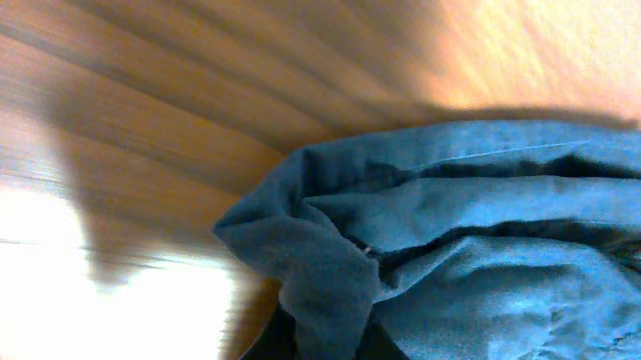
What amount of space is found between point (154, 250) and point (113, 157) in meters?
0.030

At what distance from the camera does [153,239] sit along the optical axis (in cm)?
9.8

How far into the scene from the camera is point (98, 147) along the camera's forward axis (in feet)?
0.281

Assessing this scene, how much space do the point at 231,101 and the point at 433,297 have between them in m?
0.115

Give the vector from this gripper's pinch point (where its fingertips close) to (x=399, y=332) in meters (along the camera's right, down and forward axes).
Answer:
(0.032, 0.029, 0.039)

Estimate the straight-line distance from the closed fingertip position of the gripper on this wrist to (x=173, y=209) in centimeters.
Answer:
5.1

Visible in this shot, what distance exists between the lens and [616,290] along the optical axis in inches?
7.61

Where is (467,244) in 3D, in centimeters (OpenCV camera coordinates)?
(6.3, 2.8, 14.2)

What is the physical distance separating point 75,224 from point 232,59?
0.063 m

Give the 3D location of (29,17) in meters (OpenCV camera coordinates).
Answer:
(-0.067, -0.037, 0.074)

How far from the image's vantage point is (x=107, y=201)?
0.090 m

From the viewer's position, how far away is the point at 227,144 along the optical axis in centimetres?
9.9

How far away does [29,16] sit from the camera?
0.074 m

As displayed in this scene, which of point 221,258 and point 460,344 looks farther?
point 460,344

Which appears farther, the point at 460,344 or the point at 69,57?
the point at 460,344

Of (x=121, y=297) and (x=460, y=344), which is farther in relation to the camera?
(x=460, y=344)

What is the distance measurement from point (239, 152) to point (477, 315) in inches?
5.20

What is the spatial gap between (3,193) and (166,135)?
4.1cm

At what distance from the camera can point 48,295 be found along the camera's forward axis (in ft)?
0.298

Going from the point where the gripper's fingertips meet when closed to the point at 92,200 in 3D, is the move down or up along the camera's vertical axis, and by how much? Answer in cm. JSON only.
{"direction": "up", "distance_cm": 2.8}

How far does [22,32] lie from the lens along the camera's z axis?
74 millimetres

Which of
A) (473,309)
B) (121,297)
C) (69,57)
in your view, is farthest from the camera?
(473,309)

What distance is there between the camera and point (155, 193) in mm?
95

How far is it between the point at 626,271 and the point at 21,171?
28.9 centimetres

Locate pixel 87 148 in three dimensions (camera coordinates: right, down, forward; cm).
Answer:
(-6.2, -0.8, 8.5)

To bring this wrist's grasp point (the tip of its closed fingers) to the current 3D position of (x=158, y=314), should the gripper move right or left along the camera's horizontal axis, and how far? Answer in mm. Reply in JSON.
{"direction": "left", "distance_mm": 52}

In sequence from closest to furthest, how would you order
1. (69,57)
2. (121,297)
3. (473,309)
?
1. (69,57)
2. (121,297)
3. (473,309)
